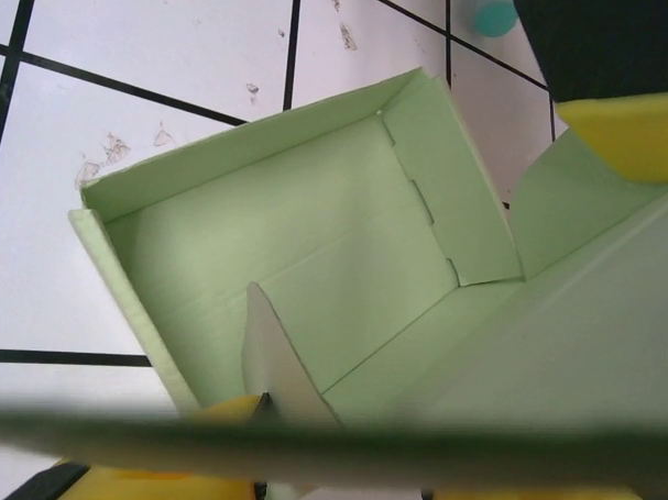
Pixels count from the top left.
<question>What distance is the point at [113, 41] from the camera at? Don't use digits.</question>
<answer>one hundred sixty-four millimetres</answer>
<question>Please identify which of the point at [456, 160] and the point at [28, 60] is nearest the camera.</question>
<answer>the point at [28, 60]</answer>
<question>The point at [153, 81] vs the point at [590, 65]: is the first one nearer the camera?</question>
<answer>no</answer>
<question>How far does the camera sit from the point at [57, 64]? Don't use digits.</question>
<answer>one hundred fifty-three millimetres</answer>
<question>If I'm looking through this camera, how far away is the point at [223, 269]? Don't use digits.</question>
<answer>one hundred sixty-eight millimetres</answer>
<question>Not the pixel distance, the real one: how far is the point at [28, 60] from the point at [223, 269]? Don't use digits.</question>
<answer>ninety-seven millimetres</answer>
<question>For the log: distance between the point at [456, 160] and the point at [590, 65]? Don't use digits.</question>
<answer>ninety-two millimetres</answer>
